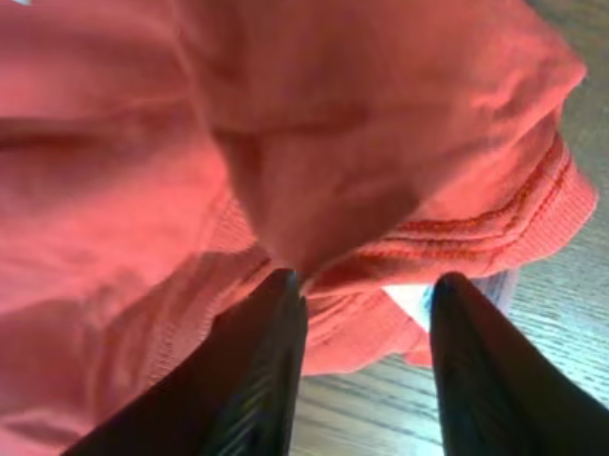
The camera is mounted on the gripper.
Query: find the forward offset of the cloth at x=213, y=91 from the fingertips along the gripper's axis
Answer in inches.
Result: 1.6 in
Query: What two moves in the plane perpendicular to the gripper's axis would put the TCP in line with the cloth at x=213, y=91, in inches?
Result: left by 1.4 in; up by 1.6 in
